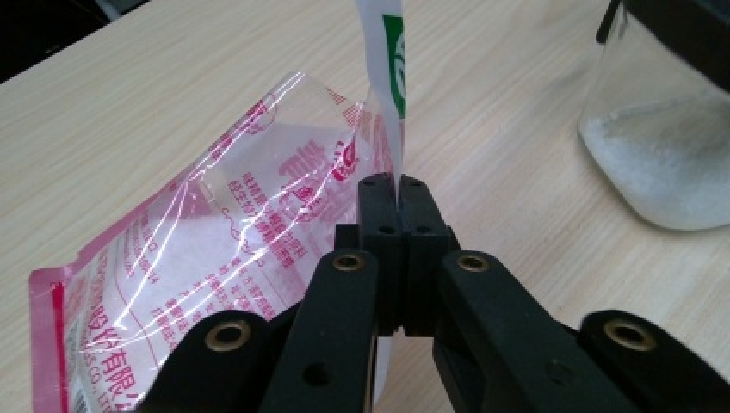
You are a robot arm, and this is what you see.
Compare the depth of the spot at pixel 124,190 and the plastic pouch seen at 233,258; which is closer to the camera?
The plastic pouch seen at 233,258 is closest.
